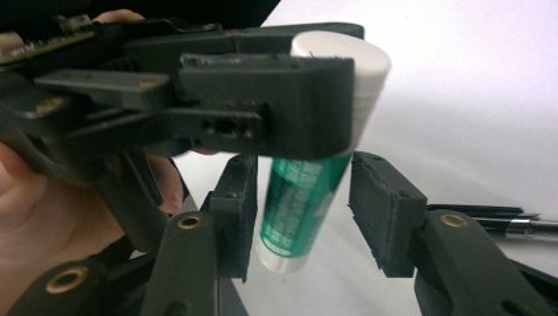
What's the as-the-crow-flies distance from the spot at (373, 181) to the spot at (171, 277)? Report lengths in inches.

~2.7 in

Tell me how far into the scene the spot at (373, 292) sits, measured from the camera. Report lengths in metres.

~0.158 m

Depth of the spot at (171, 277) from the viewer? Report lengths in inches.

~2.4 in

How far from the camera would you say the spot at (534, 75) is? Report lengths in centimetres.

~15.6 cm

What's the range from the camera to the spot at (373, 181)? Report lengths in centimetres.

~9.7 cm

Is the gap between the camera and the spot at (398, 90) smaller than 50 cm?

yes

